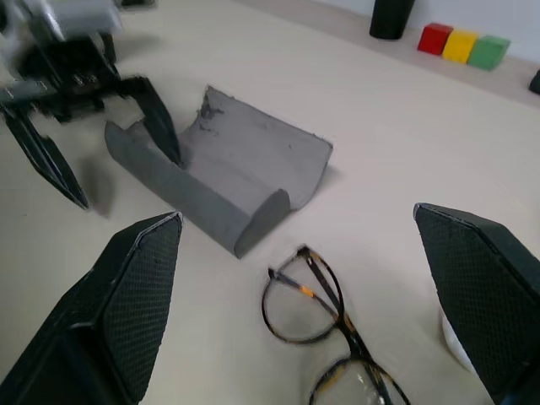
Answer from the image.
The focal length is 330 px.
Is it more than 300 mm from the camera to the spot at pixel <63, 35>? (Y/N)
N
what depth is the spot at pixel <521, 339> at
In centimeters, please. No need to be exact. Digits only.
6
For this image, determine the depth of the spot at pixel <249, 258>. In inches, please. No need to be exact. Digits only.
9
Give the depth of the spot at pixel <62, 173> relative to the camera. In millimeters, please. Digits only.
225
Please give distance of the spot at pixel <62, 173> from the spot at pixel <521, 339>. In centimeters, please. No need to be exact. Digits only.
25
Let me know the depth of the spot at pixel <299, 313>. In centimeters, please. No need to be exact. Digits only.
20
